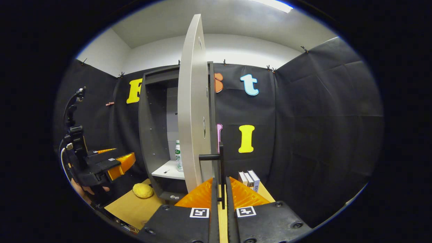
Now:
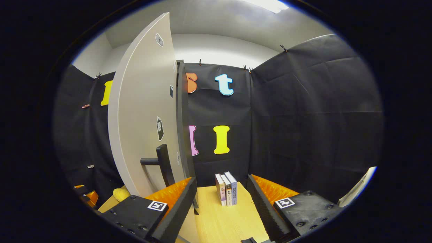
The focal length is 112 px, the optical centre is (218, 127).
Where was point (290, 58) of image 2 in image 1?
[311, 60]
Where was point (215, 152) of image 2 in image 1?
[239, 150]
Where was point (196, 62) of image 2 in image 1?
[220, 62]
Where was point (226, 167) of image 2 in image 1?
[250, 166]
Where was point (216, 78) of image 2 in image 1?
[241, 78]
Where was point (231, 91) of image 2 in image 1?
[256, 91]
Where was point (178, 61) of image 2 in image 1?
[208, 63]
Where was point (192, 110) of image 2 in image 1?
[219, 110]
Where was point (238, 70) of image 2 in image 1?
[262, 70]
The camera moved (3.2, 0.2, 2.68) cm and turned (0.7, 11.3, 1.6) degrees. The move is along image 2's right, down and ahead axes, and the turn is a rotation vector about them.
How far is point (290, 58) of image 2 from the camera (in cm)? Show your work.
In image 1: (311, 60)
Lens distortion: too large to triangulate
Depth ≈ 49.2 cm
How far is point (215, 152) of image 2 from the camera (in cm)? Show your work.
In image 1: (239, 150)
Lens distortion: too large to triangulate
Depth ≈ 97.4 cm
